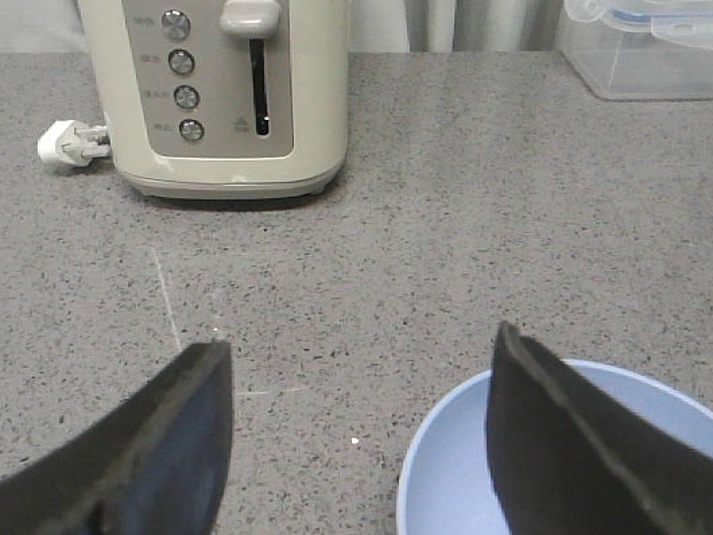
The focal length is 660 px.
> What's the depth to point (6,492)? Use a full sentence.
From the lens, point (6,492) is about 7.2 centimeters away.
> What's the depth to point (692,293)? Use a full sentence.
From the lens, point (692,293) is about 37.7 centimeters away.
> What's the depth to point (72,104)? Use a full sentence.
From the lens, point (72,104) is about 52.5 centimeters away.
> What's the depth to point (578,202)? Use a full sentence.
From the lens, point (578,202) is about 44.1 centimeters away.
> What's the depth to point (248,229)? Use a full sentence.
From the lens, point (248,229) is about 41.1 centimeters away.
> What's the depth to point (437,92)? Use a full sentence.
From the lens, point (437,92) is about 55.9 centimeters away.
